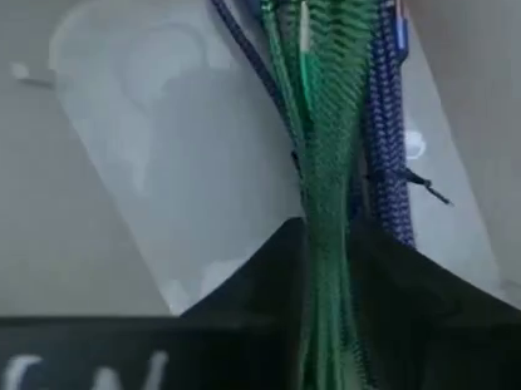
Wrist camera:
How far is the white bin located at (91, 195) from me, looking through this camera?
about 5.3in
Tell me if the tool tip is pointed at the white bin located at (91, 195) with no more than 1in of miss.
no
